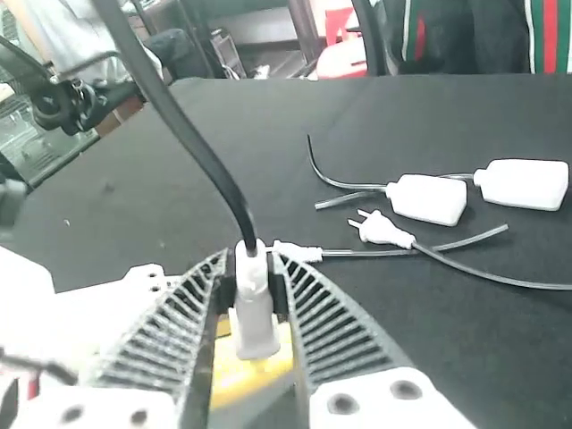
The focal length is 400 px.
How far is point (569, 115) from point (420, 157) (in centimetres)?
12.4

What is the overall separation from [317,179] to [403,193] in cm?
10.0

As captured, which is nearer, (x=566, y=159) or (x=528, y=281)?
(x=528, y=281)

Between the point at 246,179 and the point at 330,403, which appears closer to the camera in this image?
the point at 330,403

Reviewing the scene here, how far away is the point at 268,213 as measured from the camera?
14.87 inches

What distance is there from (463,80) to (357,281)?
0.275 metres

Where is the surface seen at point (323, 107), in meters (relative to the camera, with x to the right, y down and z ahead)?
(0.052, -0.124, 0.498)

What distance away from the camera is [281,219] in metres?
0.365

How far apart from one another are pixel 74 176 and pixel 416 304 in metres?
0.532

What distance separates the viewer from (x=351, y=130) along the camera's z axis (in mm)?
437

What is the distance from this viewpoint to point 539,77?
1.292ft

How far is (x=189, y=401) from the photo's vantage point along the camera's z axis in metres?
0.079

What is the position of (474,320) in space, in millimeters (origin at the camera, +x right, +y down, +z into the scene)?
(113, 66, 240)

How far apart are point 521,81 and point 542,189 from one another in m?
0.177

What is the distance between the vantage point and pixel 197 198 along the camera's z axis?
0.440m

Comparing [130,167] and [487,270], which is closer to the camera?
[487,270]

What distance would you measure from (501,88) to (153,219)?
380 mm

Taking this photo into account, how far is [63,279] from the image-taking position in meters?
0.414

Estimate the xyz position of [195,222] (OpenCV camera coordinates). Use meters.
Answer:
(-0.086, 0.015, 0.407)

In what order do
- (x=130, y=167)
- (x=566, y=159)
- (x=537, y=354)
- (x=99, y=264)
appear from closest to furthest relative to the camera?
1. (x=537, y=354)
2. (x=566, y=159)
3. (x=99, y=264)
4. (x=130, y=167)

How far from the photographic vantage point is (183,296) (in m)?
0.107

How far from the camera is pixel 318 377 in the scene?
0.271 feet

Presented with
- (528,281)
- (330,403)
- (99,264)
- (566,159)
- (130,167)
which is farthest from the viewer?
(130,167)
